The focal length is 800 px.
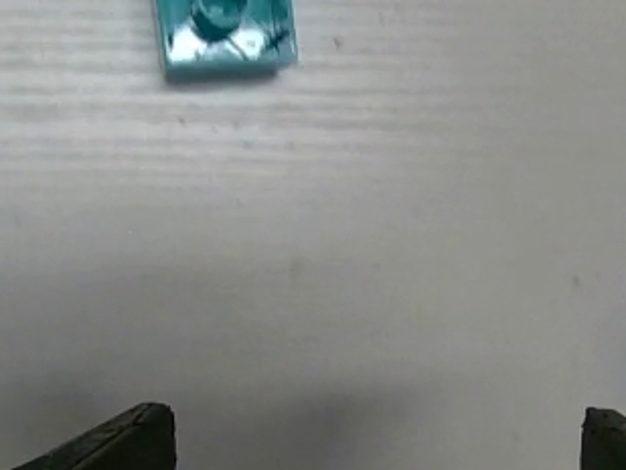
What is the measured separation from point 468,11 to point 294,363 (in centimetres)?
11.4

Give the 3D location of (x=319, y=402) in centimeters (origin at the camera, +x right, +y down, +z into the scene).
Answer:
(0.2, 4.9, 23.2)

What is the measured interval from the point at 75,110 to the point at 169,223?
0.119ft

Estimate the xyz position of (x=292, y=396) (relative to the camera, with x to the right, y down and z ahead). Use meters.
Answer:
(-0.006, 0.047, 0.230)

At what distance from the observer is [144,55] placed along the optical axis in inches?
8.62

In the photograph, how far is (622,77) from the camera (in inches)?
9.77

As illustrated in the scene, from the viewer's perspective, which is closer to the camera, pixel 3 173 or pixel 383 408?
pixel 3 173

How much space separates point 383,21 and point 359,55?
0.012 m

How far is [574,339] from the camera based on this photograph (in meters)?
0.249

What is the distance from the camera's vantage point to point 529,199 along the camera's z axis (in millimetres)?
243

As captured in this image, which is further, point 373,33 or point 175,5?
point 373,33

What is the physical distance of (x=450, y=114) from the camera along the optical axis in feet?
0.777

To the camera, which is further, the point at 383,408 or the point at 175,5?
the point at 383,408

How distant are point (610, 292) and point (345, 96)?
0.106 meters

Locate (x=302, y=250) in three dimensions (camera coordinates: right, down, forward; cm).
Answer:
(-0.2, 0.5, 22.9)

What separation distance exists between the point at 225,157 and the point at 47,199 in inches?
1.85

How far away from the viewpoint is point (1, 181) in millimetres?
213

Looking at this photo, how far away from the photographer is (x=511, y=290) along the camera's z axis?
0.243m

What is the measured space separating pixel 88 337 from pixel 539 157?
0.142 meters

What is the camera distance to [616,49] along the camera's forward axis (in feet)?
0.812

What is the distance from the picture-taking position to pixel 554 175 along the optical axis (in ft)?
0.803
